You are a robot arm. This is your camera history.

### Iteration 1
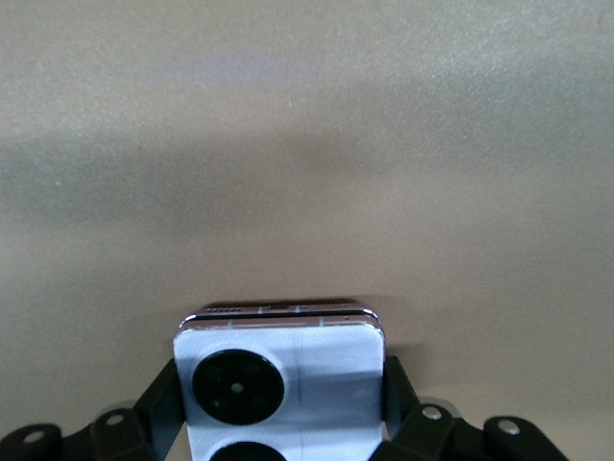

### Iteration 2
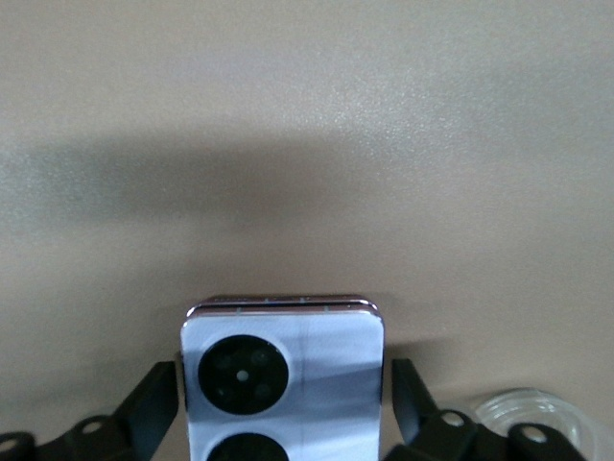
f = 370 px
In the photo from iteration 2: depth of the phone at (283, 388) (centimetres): 13.7
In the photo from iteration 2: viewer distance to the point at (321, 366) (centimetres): 13.8
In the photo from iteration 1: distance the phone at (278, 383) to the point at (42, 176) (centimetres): 11.0
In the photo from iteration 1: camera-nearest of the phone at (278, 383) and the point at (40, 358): phone at (278, 383)
